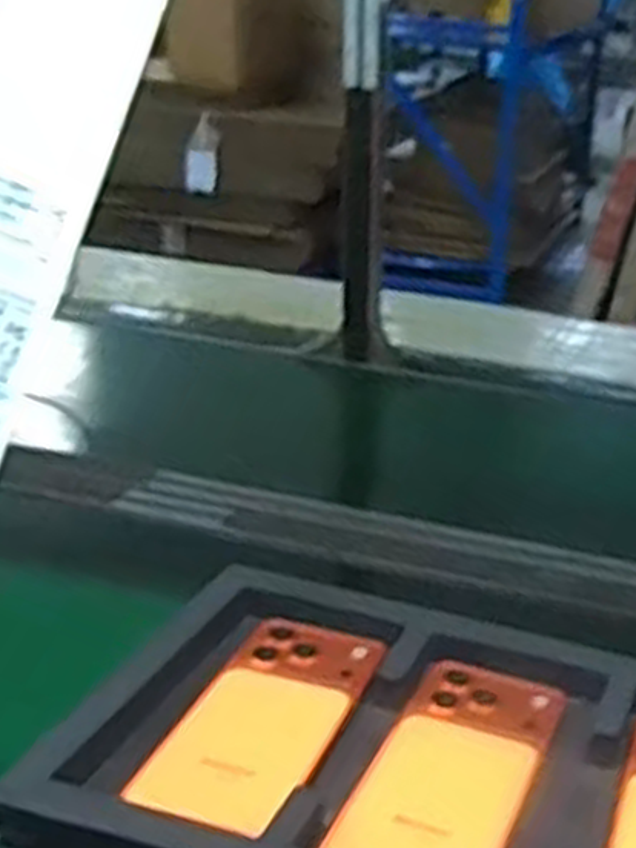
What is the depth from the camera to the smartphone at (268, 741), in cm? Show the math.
Opposite edges: (342, 631), (185, 820)
True size across the view ~ 12.4 cm
Size in pixels = sqrt((342 - 185)**2 + (820 - 631)**2) = 246 px
Focal length ~ 1110 px
Depth = focal length * true size / size in pixels = 1110 * 12.4 / 246 = 56.0 cm
